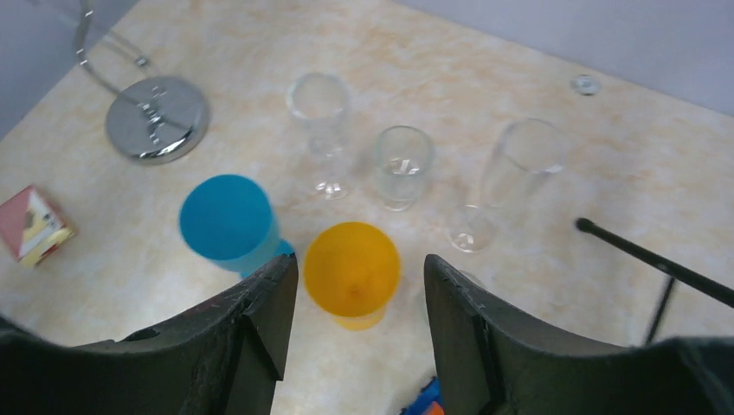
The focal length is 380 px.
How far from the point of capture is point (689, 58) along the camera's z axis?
534 millimetres

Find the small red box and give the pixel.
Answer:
[33, 226]

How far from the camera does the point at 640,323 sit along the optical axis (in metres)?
0.455

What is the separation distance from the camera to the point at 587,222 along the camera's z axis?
48.2cm

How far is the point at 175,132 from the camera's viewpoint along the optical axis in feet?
1.749

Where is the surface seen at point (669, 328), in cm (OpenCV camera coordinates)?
(37.0, 14.6, 45.3)

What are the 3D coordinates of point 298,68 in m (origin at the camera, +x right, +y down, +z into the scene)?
(-0.112, -0.228, 0.603)

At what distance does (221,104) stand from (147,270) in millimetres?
266

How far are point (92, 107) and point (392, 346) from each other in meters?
0.572

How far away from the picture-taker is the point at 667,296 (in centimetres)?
35.7

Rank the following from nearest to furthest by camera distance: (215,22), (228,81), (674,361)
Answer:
(674,361) < (228,81) < (215,22)

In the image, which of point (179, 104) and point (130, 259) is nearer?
point (130, 259)

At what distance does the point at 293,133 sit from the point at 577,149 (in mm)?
421

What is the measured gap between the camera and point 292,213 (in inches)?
19.98

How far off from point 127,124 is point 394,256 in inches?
18.29

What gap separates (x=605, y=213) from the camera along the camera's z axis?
511mm

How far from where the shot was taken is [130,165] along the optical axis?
21.06 inches
